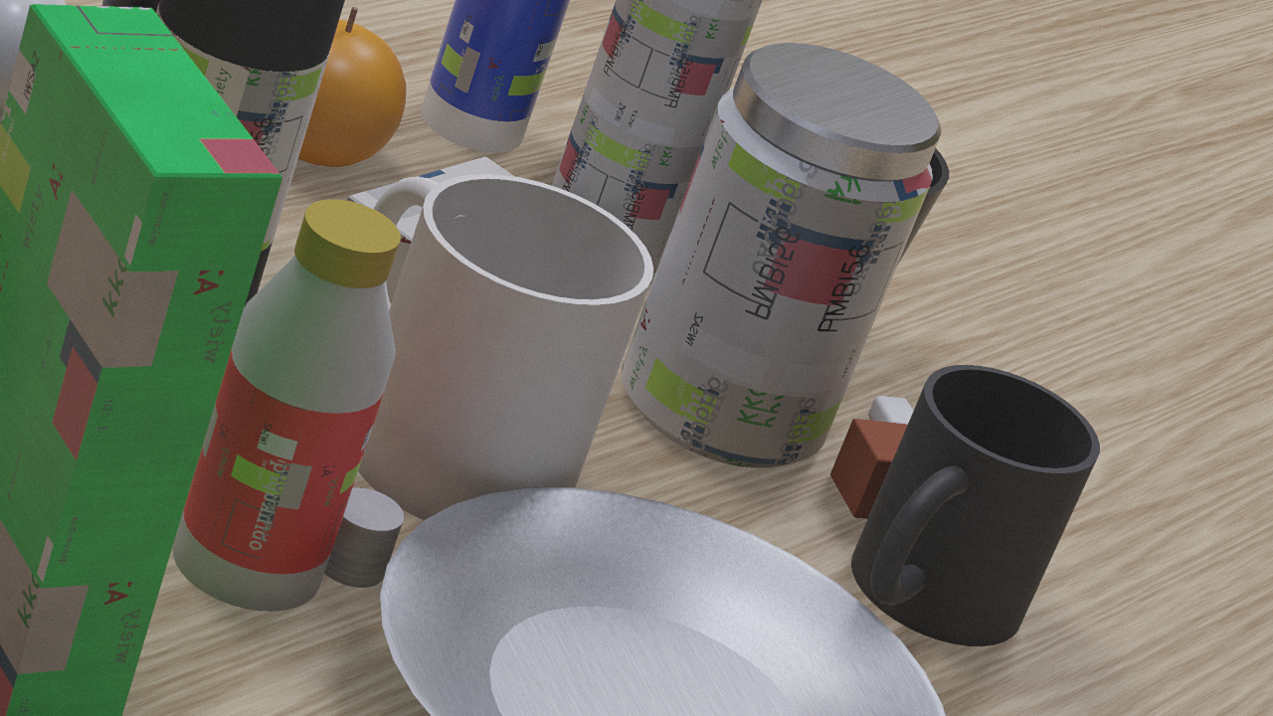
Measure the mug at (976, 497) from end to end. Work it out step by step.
True size ≈ 9.9 cm
Endpoints: (917, 632), (1029, 380)
Apparent size = sqrt((1029 - 917)^2 + (632 - 380)^2) = 276 px
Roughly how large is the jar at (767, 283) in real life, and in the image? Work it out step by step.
True size ≈ 15.5 cm
Endpoints: (700, 453), (858, 57)
Apparent size = sqrt((858 - 700)^2 + (453 - 57)^2) = 426 px
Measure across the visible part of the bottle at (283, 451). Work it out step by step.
True size ≈ 13.5 cm
Endpoints: (237, 605), (357, 204)
Apparent size = sqrt((357 - 237)^2 + (605 - 204)^2) = 419 px
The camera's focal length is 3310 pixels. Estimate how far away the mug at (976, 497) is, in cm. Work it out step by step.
Depth = focal length * true size / apparent size = 3310 * 9.9 / 276 = 118.7 cm
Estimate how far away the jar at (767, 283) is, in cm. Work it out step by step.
Depth = focal length * true size / apparent size = 3310 * 15.5 / 426 = 120.4 cm
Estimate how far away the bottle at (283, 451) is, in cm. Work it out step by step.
Depth = focal length * true size / apparent size = 3310 * 13.5 / 419 = 106.6 cm
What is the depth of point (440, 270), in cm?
108.8
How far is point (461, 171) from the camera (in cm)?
128.4
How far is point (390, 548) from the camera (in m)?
1.075
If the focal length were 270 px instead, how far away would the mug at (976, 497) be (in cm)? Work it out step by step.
Depth = focal length * true size / apparent size = 270 * 9.9 / 276 = 9.7 cm
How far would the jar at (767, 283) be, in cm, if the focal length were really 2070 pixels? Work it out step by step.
Depth = focal length * true size / apparent size = 2070 * 15.5 / 426 = 75.3 cm
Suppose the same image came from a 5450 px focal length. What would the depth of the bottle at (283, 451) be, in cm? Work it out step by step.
Depth = focal length * true size / apparent size = 5450 * 13.5 / 419 = 175.6 cm
